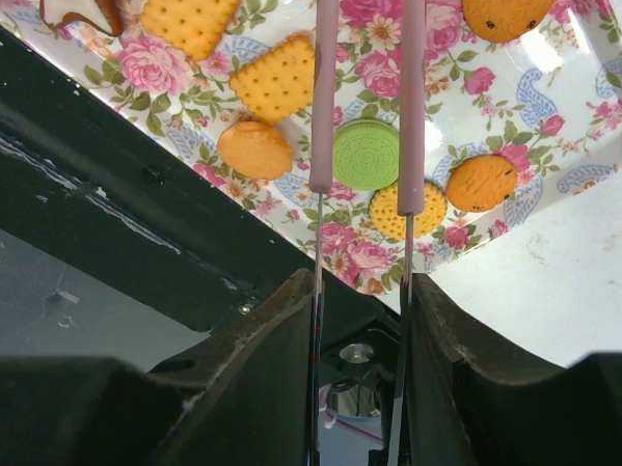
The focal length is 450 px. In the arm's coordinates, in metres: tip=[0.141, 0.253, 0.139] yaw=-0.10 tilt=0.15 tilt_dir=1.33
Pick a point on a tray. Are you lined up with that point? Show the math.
Tray: pixel (539, 99)
Spot straight below the gripper: (358, 103)
Error right in the image ≈ 0.098 m
Error up in the image ≈ 0.001 m
Image right, in the arm's axes = (cos(yaw), sin(yaw)) = (cos(-0.10), sin(-0.10)) = (0.995, -0.100)
Image up, in the arm's axes = (-sin(yaw), cos(yaw)) = (0.100, 0.995)
Move = error right × image right + error up × image up = 0.098 × (0.995, -0.100) + 0.001 × (0.100, 0.995) = (0.098, -0.009) m
New position = tip + move = (0.141, 0.253) + (0.098, -0.009) = (0.239, 0.244) m
Length of the move = √(0.098² + (-0.009)²) = 0.098 m
Lined up (within 0.02 m)? 0.098 ≥ 0.02, so no
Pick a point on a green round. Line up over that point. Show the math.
Green round: pixel (368, 138)
Spot straight below the gripper: (358, 103)
Error right in the image ≈ 0.006 m
Error up in the image ≈ -0.017 m
Image right, in the arm's axes = (cos(yaw), sin(yaw)) = (cos(-0.10), sin(-0.10)) = (0.995, -0.100)
Image up, in the arm's axes = (-sin(yaw), cos(yaw)) = (0.100, 0.995)
Move = error right × image right + error up × image up = 0.006 × (0.995, -0.100) + (-0.017) × (0.100, 0.995) = (0.004, -0.018) m
New position = tip + move = (0.141, 0.253) + (0.004, -0.018) = (0.145, 0.235) m
Length of the move = √(0.004² + (-0.018)²) = 0.018 m
Lined up to begin with (within 0.02 m)? 0.018 < 0.02, so yes
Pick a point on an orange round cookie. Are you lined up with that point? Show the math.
Orange round cookie: pixel (481, 185)
Spot straight below the gripper: (358, 103)
Error right in the image ≈ 0.073 m
Error up in the image ≈ -0.051 m
Image right, in the arm's axes = (cos(yaw), sin(yaw)) = (cos(-0.10), sin(-0.10)) = (0.995, -0.100)
Image up, in the arm's axes = (-sin(yaw), cos(yaw)) = (0.100, 0.995)
Move = error right × image right + error up × image up = 0.073 × (0.995, -0.100) + (-0.051) × (0.100, 0.995) = (0.068, -0.058) m
New position = tip + move = (0.141, 0.253) + (0.068, -0.058) = (0.209, 0.195) m
Length of the move = √(0.068² + (-0.058)²) = 0.089 m
Lined up (within 0.02 m)? 0.089 ≥ 0.02, so no
